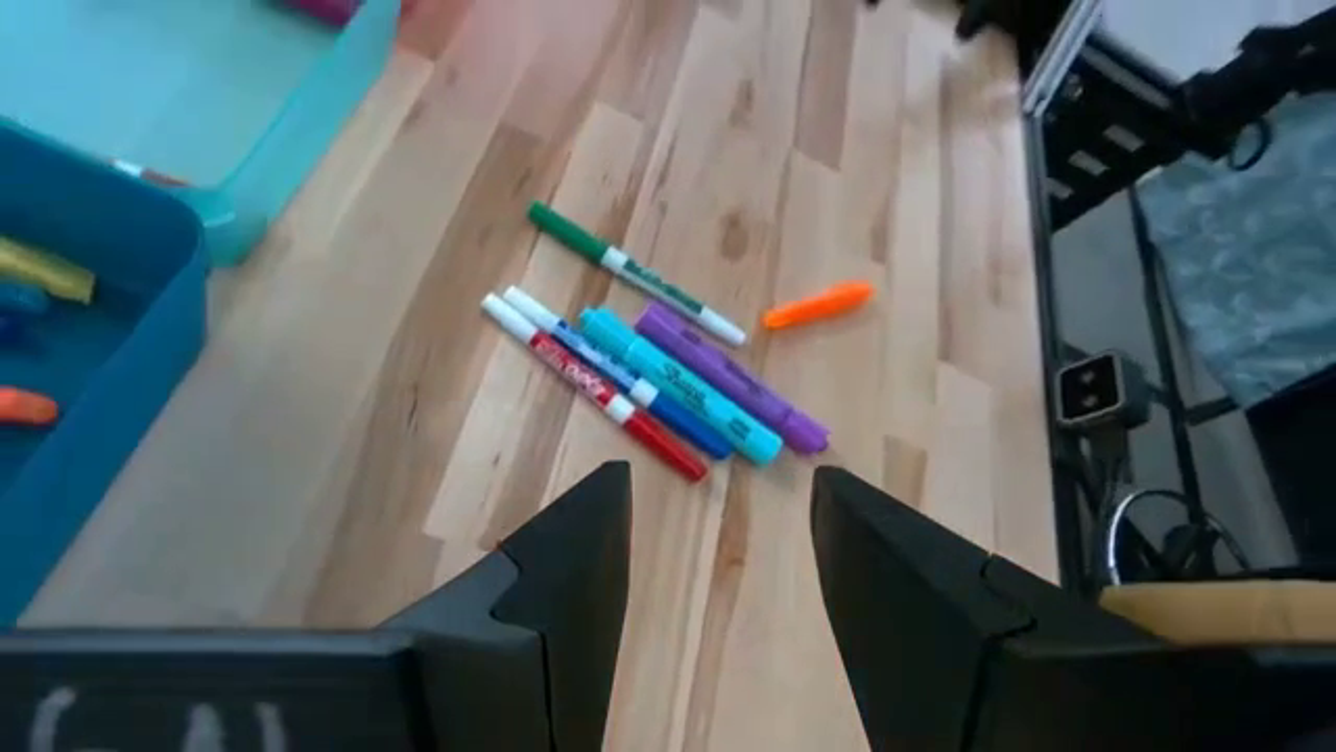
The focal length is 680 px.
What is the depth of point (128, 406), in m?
0.227
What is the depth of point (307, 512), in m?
0.267
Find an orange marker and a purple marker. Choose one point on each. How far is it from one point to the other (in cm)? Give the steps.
Orange marker: pixel (846, 295), depth ~ 42.0 cm
Purple marker: pixel (660, 324), depth ~ 35.0 cm
Offset in the image plane ~ 11.7 cm
Depth offset = 42.0 - 35.0 = 7.0 cm
Straight-line distance = sqrt(offset in the image plane**2 + depth offset**2) = sqrt(11.7**2 + 7.0**2) = 13.6 cm
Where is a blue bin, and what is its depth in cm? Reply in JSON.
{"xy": [67, 212], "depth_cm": 24.0}
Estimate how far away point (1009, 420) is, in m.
0.449
